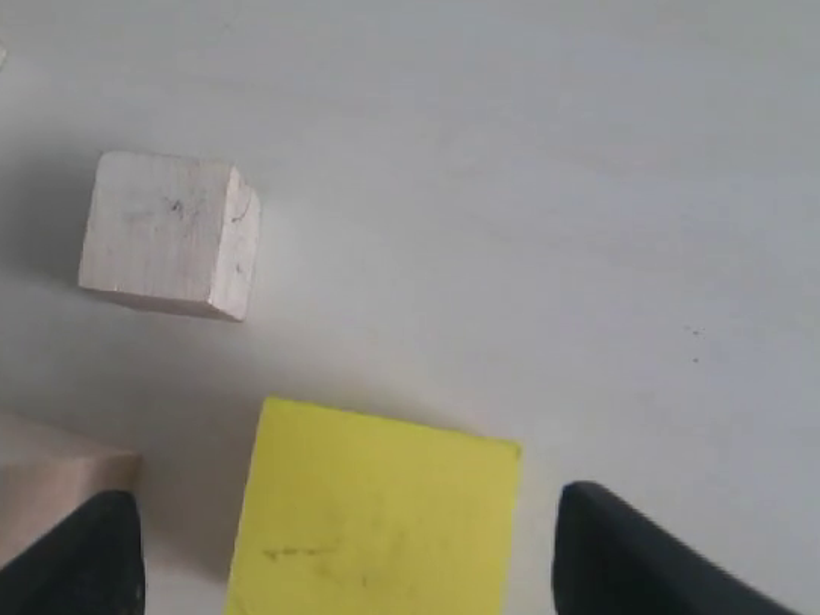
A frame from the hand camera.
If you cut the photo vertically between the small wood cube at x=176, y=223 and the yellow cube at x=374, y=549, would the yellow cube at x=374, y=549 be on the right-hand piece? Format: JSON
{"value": "yes"}

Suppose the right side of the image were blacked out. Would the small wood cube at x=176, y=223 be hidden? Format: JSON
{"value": "no"}

